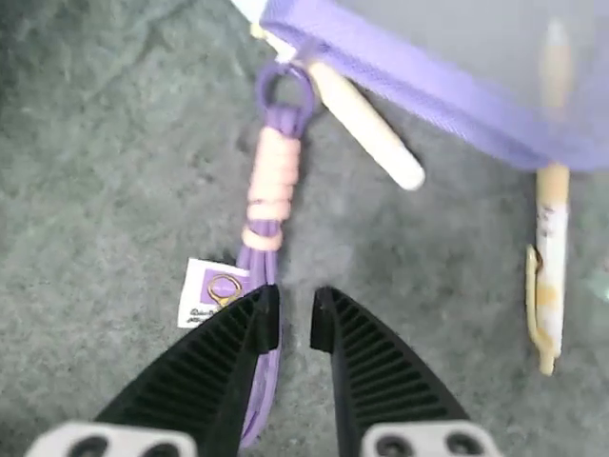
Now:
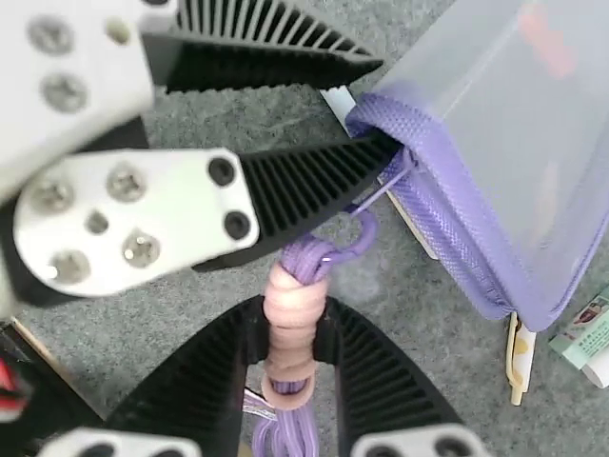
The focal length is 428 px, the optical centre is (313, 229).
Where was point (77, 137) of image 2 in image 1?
out of view
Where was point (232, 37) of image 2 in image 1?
out of view
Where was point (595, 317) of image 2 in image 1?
out of view
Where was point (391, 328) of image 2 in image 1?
[367, 296]
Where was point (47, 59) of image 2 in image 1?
out of view
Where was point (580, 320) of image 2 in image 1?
out of view
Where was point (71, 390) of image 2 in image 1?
out of view
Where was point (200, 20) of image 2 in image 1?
out of view
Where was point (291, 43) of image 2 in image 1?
out of view
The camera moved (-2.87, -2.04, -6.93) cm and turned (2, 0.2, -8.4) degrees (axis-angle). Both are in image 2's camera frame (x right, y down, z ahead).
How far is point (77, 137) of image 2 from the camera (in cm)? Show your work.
Match in image 1: out of view, so can't triangulate
Depth by eye ≈ 6.1 cm
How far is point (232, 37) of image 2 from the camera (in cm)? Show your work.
Match in image 1: out of view, so can't triangulate
Depth by eye ≈ 9.8 cm
